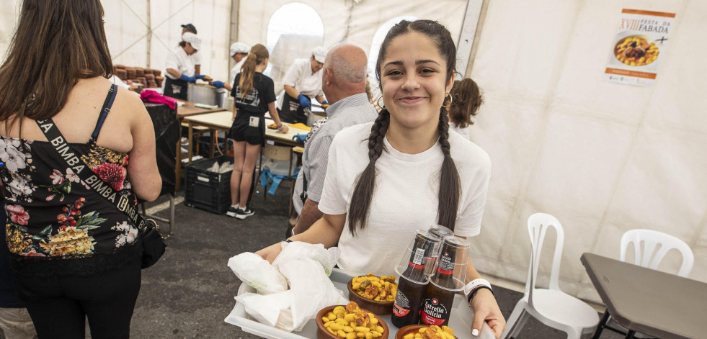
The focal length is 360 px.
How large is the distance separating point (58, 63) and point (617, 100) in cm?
360

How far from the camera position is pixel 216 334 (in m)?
2.46

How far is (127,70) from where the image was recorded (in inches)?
312

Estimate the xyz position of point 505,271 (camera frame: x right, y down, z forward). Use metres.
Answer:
(1.52, 1.02, 3.56)

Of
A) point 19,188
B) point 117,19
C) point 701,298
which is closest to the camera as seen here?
point 19,188

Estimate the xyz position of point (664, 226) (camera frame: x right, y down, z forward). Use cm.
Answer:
(267, 49, 306)

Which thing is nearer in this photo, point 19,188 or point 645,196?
point 19,188

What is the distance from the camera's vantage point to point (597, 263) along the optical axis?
238cm

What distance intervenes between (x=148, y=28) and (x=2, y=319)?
8.74 metres

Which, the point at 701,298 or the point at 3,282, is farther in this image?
the point at 701,298

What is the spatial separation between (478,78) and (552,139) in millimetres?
835

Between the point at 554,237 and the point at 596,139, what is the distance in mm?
982

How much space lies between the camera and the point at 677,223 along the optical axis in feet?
9.95

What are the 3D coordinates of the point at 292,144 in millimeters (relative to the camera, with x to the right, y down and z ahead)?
(-760, -317, 4484)

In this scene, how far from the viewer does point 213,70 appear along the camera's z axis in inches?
385

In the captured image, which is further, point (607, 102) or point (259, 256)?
point (607, 102)

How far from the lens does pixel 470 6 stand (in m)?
2.98

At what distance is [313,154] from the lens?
6.76 ft

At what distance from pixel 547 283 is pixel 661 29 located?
7.81 feet

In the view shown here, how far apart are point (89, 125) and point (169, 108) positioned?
8.39 ft

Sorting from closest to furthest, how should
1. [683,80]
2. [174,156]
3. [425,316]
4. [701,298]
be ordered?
[425,316], [701,298], [683,80], [174,156]

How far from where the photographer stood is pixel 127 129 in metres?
1.35

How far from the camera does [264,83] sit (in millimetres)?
4004
